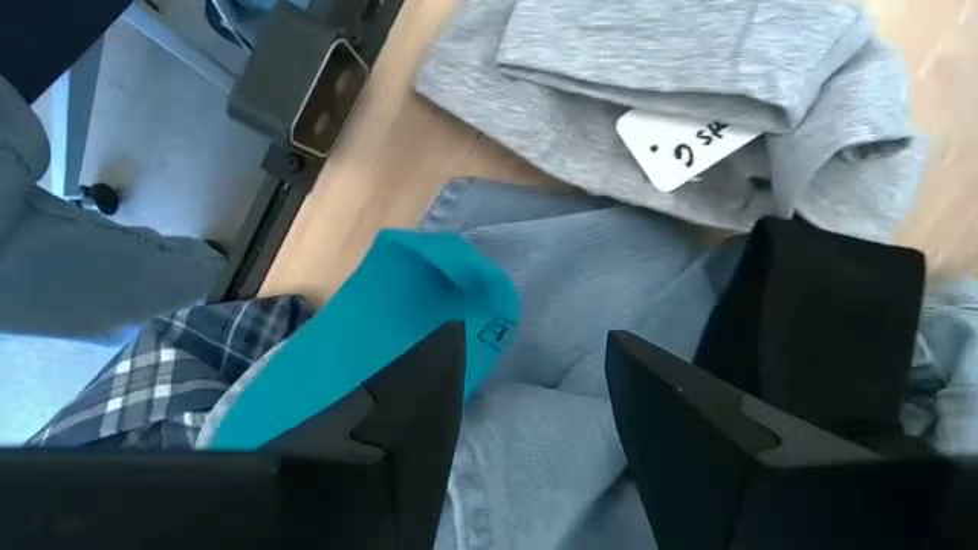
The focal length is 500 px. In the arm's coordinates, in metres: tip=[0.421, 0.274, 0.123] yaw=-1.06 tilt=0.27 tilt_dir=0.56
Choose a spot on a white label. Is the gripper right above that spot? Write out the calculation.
White label: pixel (677, 145)
Where the gripper would land: (524, 329)
Offset right in the picture: about 0.060 m
Offset up in the picture: about 0.062 m
Picture right, in the arm's axes = (cos(yaw), sin(yaw)) = (cos(-1.06), sin(-1.06)) = (0.489, -0.872)
Picture up, in the arm's axes = (-sin(yaw), cos(yaw)) = (0.872, 0.489)
Move = offset right * picture right + offset up * picture up = 0.060 * (0.489, -0.872) + 0.062 * (0.872, 0.489) = (0.083, -0.022) m
New position = tip + move = (0.421, 0.274) + (0.083, -0.022) = (0.504, 0.252) m
Length of the move = sqrt(0.083^2 + (-0.022)^2) = 0.086 m
Lined up (within 0.02 m)? 0.086 >= 0.02, so no
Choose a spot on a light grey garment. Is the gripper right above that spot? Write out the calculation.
Light grey garment: pixel (541, 66)
Where the gripper would land: (524, 329)
Offset right in the picture: about 0.008 m
Offset up in the picture: about 0.090 m
Picture right, in the arm's axes = (cos(yaw), sin(yaw)) = (cos(-1.06), sin(-1.06)) = (0.489, -0.872)
Picture up, in the arm's axes = (-sin(yaw), cos(yaw)) = (0.872, 0.489)
Move = offset right * picture right + offset up * picture up = 0.008 * (0.489, -0.872) + 0.090 * (0.872, 0.489) = (0.082, 0.037) m
New position = tip + move = (0.421, 0.274) + (0.082, 0.037) = (0.503, 0.311) m
Length of the move = sqrt(0.082^2 + 0.037^2) = 0.090 m
Lined up (within 0.02 m)? 0.090 >= 0.02, so no
